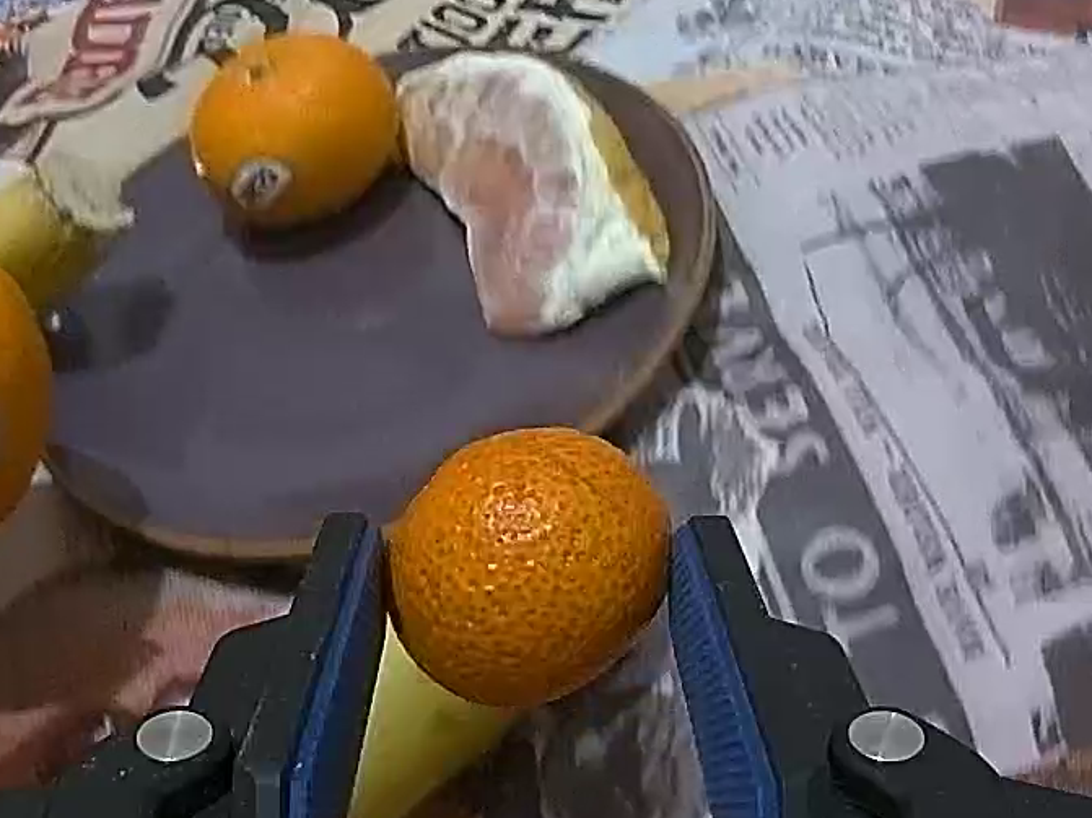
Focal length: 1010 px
(1) I'm trying to tell which is farther from the camera, the newspaper-print cloth located at column 1084, row 381 or the small orange located at column 524, row 558.
Solution: The newspaper-print cloth.
(2) Give your best guess for how wide the big orange located at column 298, row 124 is. [mm]
Solution: Around 60 millimeters.
(3) Is the small orange located at column 524, row 558 more than 20 millimeters wide, edge to edge? Yes or no?
Solution: Yes.
(4) If you measured straight from the newspaper-print cloth located at column 1084, row 381 to the small orange located at column 524, row 558 with a ruler, what would you get, in mm?
Solution: Around 173 millimeters.
(5) What distance is the big orange located at column 298, row 124 from the camera at, in mm?
Solution: Around 271 millimeters.
(6) The big orange located at column 298, row 124 and the dark round plate located at column 243, row 389: distance, in mm?
Solution: Around 74 millimeters.
